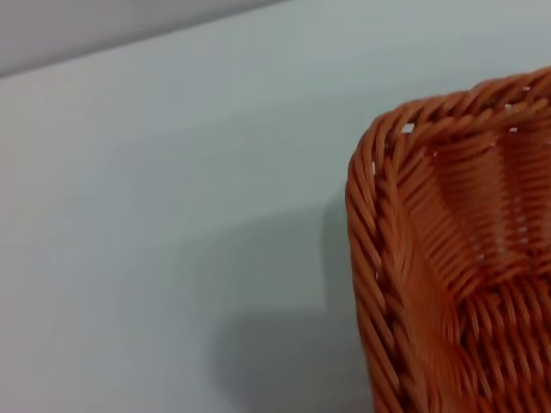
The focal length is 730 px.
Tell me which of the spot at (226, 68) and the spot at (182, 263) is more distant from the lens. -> spot at (226, 68)
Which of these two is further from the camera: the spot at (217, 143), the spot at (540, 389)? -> spot at (217, 143)
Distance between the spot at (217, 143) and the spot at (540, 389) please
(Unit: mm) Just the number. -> 188
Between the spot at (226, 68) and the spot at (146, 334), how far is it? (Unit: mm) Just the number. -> 152
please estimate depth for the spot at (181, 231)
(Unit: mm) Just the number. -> 341
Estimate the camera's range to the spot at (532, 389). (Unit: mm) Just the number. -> 276
